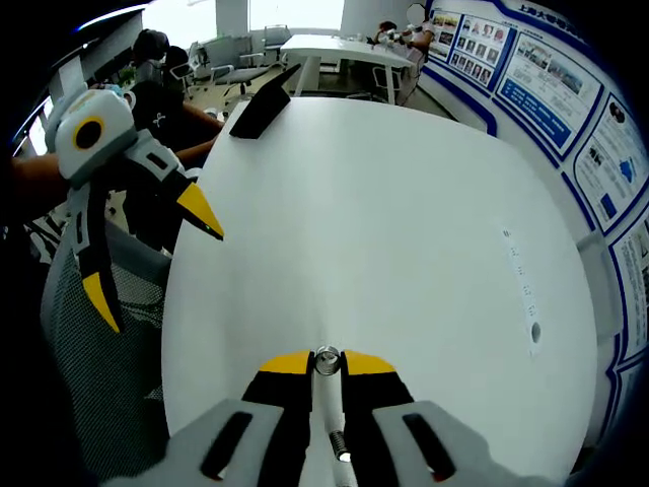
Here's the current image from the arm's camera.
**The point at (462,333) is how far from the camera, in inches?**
about 9.2 in

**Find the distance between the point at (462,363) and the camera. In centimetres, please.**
about 21.3 cm

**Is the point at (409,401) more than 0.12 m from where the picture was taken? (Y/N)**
N

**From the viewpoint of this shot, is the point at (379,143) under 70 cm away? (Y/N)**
Y

